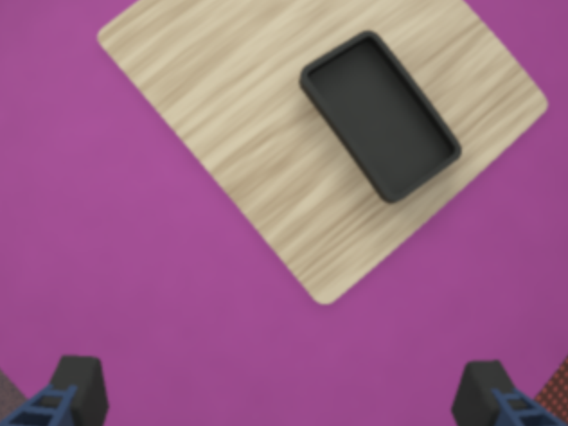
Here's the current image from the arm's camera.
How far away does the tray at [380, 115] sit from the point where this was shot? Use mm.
408 millimeters.

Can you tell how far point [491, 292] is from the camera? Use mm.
402 millimeters.

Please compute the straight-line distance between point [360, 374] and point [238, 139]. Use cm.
20.7 centimeters.

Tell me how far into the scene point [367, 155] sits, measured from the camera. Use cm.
40.3 centimeters.

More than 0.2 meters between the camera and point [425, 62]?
Yes.

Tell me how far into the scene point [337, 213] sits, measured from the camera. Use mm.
399 millimeters.

